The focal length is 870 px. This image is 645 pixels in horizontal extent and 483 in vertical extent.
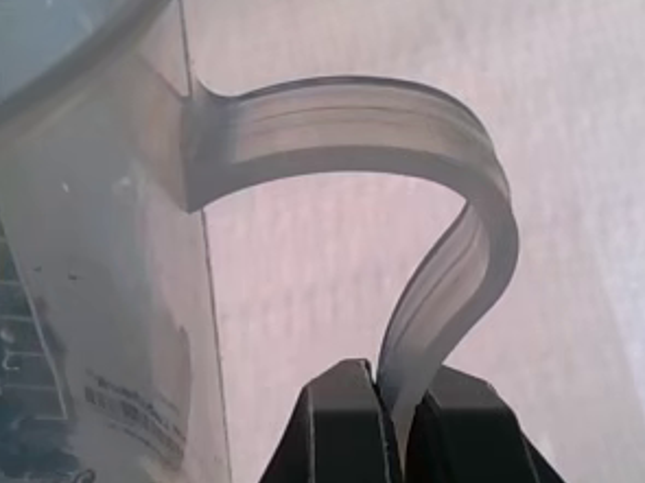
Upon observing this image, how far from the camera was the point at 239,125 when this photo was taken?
0.078 meters

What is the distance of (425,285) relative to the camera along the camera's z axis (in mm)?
85

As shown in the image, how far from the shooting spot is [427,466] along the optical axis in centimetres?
7.4

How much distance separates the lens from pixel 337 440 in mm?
74

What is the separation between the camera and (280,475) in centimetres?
7.2

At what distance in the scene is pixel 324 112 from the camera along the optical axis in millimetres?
84
